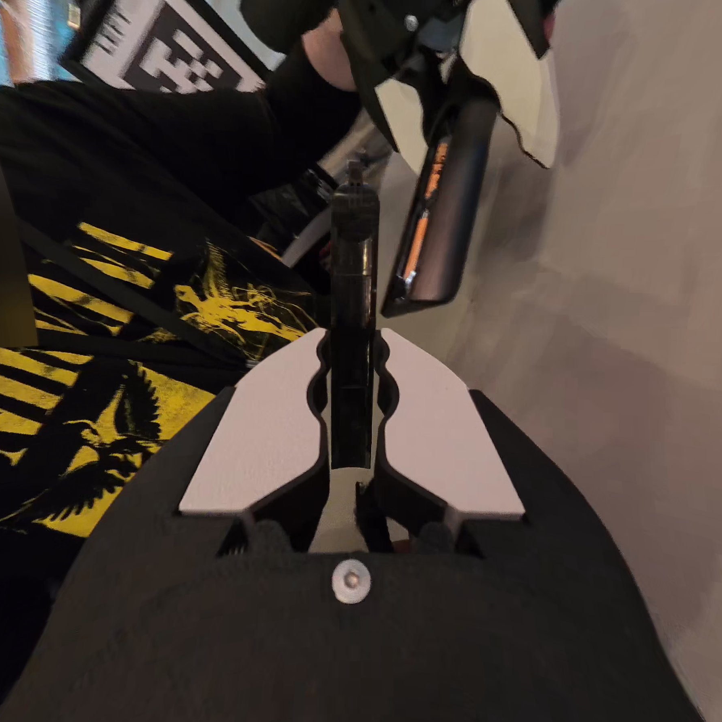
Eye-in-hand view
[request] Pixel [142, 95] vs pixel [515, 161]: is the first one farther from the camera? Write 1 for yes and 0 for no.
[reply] 1
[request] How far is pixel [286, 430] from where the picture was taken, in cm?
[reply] The camera is 8.0 cm from pixel [286, 430].
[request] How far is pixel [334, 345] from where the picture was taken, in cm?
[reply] 13.3 cm or so.
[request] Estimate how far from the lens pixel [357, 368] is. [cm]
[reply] 13.3 cm.
